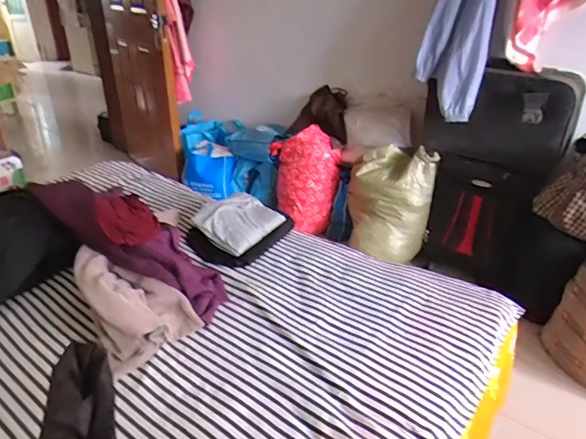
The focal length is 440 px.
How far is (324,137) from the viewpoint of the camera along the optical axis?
6.299 feet

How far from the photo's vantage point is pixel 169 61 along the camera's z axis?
213.0 cm

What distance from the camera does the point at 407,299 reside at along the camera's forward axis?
1.010 meters

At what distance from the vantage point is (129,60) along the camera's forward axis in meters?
2.469

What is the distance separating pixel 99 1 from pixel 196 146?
1039 mm

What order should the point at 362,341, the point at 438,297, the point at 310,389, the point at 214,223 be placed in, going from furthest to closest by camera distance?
the point at 214,223, the point at 438,297, the point at 362,341, the point at 310,389

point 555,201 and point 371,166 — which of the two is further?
point 371,166

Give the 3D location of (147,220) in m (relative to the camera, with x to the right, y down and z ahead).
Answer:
(-0.344, 0.002, 1.034)

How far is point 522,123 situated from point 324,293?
92.1cm

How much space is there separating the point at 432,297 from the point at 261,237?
0.457m

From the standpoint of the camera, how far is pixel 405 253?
6.169 feet

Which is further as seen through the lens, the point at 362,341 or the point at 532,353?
the point at 532,353

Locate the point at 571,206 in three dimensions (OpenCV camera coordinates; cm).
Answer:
(88.1, -4.0, 138.5)

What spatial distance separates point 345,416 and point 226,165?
64.58 inches

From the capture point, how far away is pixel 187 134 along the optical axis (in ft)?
7.803

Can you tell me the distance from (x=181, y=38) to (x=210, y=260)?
1.472 metres

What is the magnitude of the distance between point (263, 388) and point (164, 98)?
1878mm

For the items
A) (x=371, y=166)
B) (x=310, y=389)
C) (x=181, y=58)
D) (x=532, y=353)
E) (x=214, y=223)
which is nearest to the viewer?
(x=310, y=389)

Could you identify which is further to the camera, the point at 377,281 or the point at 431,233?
the point at 431,233

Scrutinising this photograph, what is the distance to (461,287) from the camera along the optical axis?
1.041m

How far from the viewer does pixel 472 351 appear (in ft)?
2.945

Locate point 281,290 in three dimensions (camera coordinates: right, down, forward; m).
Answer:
(-0.029, 0.174, 1.065)

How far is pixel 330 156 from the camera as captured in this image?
1.930 m
